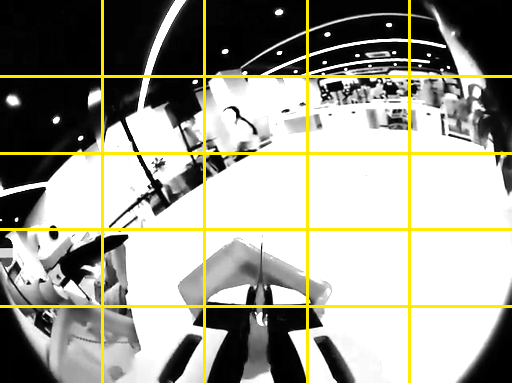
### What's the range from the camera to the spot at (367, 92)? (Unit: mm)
Approximately 3258 millimeters.

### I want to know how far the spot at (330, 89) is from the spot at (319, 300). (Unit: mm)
Approximately 5558 millimeters.

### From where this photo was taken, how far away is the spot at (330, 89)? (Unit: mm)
I'd say 3864 millimeters.

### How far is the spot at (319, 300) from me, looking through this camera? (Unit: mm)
Estimated at 128 millimeters.

